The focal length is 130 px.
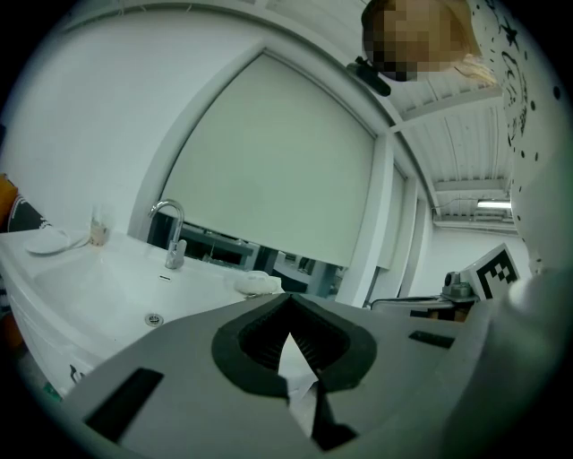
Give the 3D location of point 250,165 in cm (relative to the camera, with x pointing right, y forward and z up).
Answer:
(-21.4, 75.7, 37.8)

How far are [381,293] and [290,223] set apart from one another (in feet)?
5.981

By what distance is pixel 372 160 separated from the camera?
49.84 inches

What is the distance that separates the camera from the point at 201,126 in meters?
0.612

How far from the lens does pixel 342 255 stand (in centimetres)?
113.1

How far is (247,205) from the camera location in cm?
77.1

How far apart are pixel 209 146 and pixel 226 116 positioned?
241mm

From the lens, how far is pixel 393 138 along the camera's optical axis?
1.244m

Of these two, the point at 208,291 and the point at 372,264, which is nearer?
the point at 208,291

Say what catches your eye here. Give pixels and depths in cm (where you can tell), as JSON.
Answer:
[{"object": "basin", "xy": [106, 287]}, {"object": "chrome tap", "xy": [174, 242], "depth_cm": 41.7}]

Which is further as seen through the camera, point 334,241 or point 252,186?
point 334,241

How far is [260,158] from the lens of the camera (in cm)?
77.9

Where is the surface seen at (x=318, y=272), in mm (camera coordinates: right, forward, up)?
(381, 1523, -518)

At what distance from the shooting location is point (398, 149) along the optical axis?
1.343 metres

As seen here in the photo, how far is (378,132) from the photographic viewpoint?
1253mm

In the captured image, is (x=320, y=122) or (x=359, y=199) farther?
(x=359, y=199)

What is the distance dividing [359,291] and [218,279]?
1.145 metres

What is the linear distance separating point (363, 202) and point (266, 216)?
0.995m
